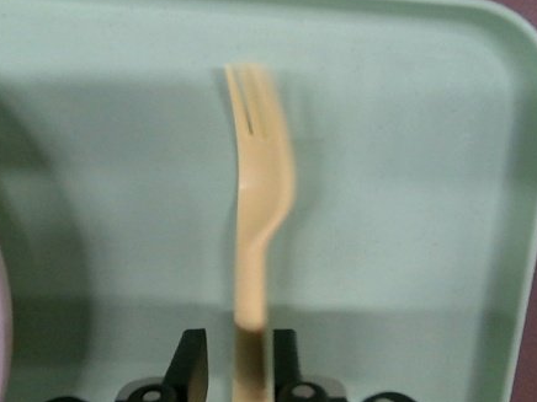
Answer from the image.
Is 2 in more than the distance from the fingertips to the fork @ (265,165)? no
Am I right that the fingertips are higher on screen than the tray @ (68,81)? No.
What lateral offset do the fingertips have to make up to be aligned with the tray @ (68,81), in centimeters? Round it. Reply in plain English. To line the gripper up with the tray @ (68,81), it needs to move 6 cm to the left.
